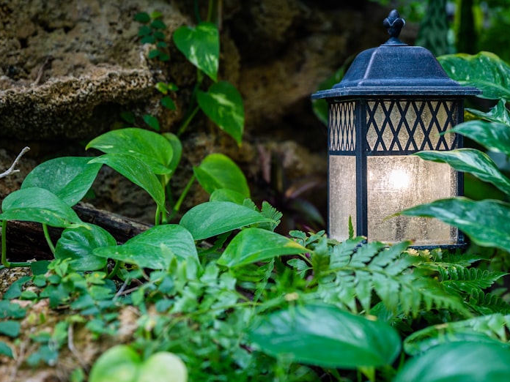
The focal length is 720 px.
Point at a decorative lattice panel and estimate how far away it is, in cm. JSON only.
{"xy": [409, 125], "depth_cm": 91.4}
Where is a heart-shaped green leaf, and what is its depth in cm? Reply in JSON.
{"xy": [326, 337], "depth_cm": 61.2}
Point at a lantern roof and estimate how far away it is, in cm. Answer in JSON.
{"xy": [396, 72], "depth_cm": 91.8}
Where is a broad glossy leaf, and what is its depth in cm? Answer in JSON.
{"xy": [488, 375], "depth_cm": 55.1}
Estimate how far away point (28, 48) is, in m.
1.18
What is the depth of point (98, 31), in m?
1.23
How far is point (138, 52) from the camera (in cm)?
122.7
